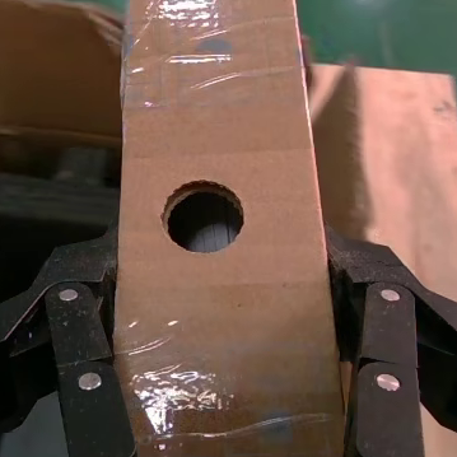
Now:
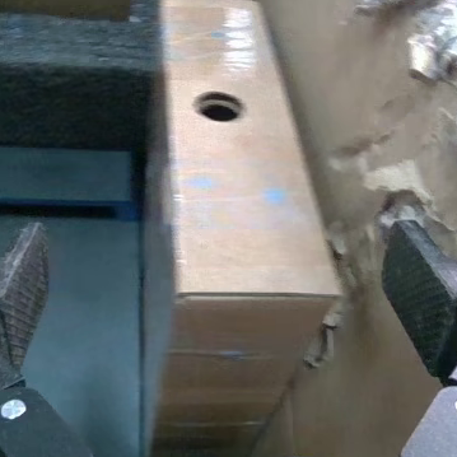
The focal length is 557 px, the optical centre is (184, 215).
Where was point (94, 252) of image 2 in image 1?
hidden
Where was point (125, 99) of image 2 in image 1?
hidden
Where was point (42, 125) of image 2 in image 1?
hidden
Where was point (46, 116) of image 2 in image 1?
hidden
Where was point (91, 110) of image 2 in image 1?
hidden
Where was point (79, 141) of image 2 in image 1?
hidden
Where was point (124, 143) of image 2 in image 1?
hidden
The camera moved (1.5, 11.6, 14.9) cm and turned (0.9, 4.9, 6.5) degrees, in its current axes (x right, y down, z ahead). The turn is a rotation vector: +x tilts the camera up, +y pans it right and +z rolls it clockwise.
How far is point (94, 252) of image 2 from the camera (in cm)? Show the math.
In image 1: hidden, so can't triangulate
Estimated depth ≈ 38.1 cm
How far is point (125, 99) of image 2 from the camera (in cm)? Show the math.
In image 1: hidden, so can't triangulate
Estimated depth ≈ 34.8 cm
